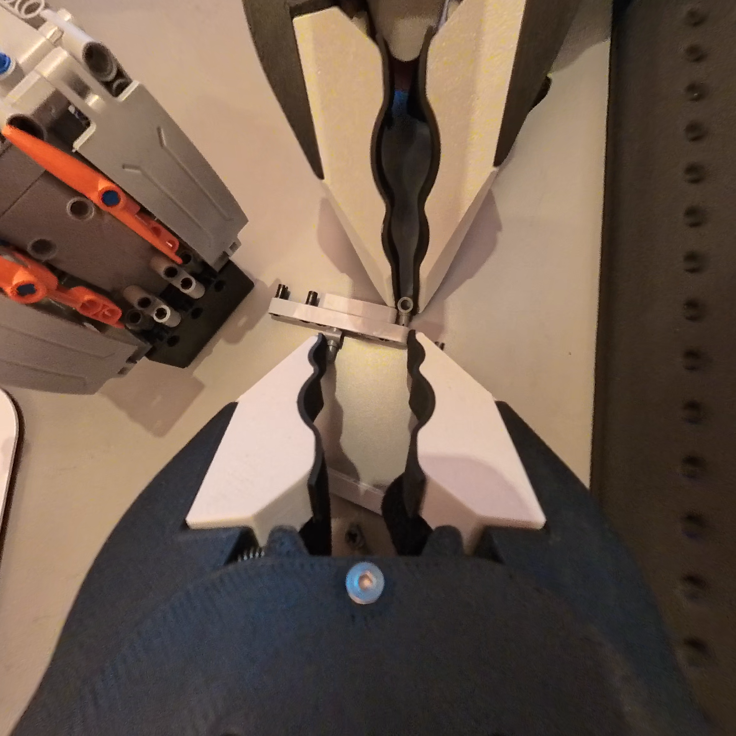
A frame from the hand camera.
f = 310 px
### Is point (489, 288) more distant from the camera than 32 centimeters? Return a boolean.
False

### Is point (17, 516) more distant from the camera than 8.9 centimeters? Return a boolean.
True

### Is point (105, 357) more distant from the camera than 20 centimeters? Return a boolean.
False

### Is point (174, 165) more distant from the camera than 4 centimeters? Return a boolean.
True

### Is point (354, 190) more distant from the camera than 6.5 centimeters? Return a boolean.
True

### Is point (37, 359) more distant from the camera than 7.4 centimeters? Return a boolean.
True

